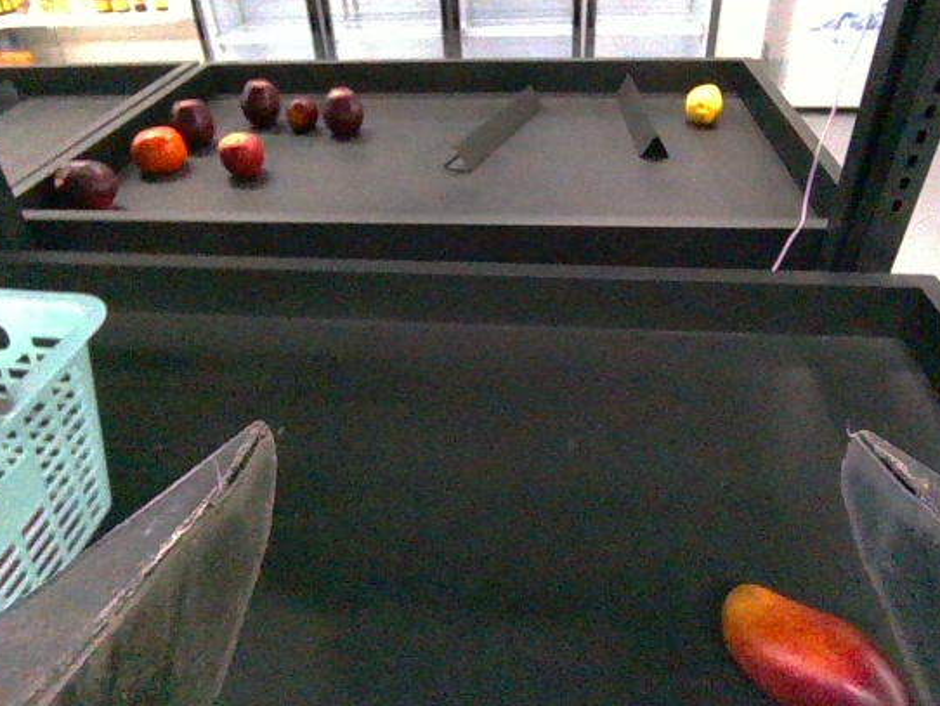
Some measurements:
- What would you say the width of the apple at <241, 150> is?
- Roughly 73 mm.
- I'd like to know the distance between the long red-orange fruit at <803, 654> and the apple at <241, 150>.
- Roughly 1063 mm.
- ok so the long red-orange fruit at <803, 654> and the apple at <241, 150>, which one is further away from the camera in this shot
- The apple.
